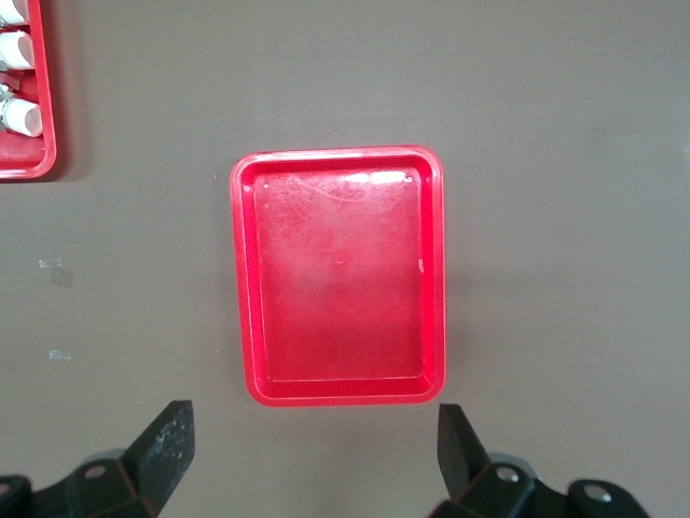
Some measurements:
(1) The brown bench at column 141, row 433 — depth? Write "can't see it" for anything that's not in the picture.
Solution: can't see it
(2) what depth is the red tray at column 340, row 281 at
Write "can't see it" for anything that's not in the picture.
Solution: about 56.5 cm
